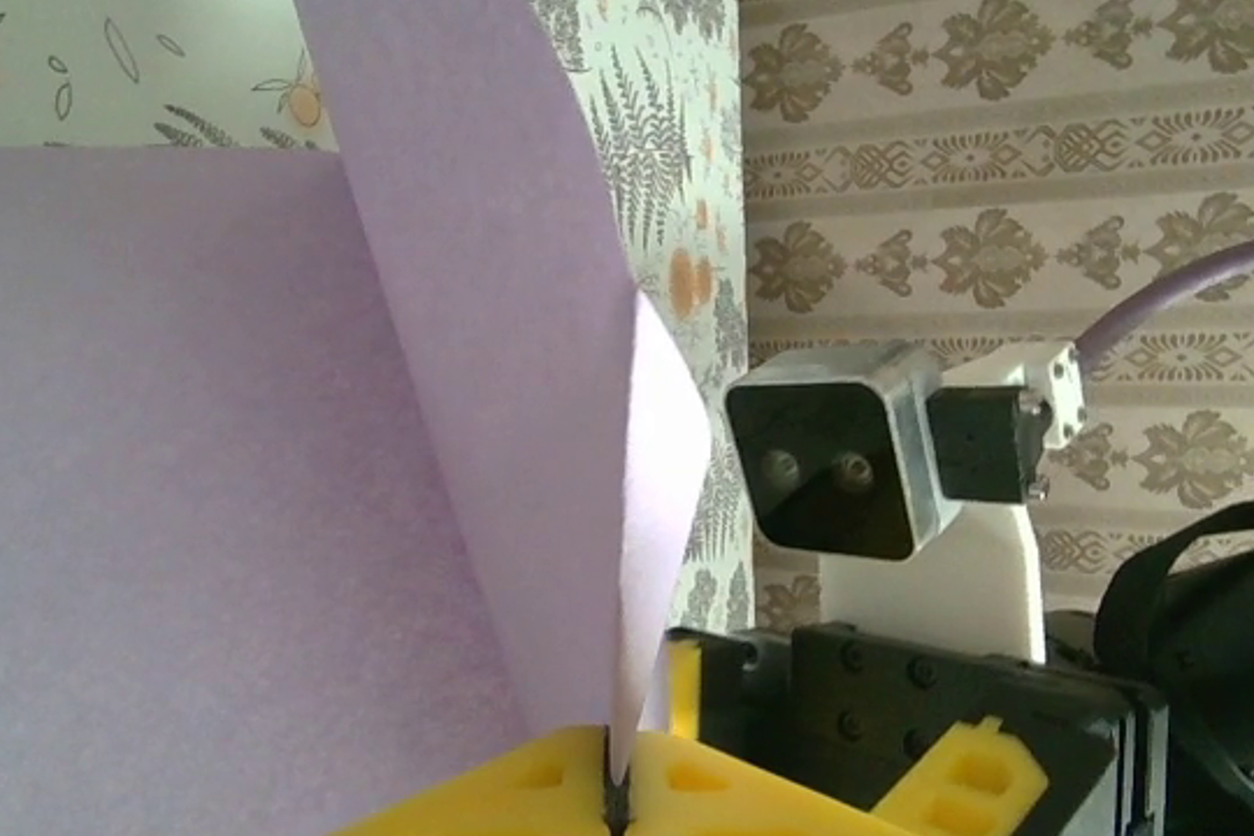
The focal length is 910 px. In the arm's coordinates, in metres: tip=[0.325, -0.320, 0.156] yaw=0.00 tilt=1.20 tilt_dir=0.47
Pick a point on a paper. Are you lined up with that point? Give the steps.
Paper: pixel (175, 621)
Where the gripper would land if lowered vertically: (14, 678)
Error right in the image: about 0.014 m
Error up in the image: about 0.008 m
Image right, in the arm's axes = (cos(yaw), sin(yaw)) = (cos(0.00), sin(0.00)) = (1.000, 0.000)
Image up, in the arm's axes = (-sin(yaw), cos(yaw)) = (0.000, 1.000)
Move = error right * image right + error up * image up = 0.014 * (1.000, 0.000) + 0.008 * (0.000, 1.000) = (0.014, 0.008) m
New position = tip + move = (0.325, -0.320) + (0.014, 0.008) = (0.339, -0.312) m
Distance to move = sqrt(0.014^2 + 0.008^2) = 0.016 m
Lined up (within 0.02 m)? 0.016 < 0.02, so yes
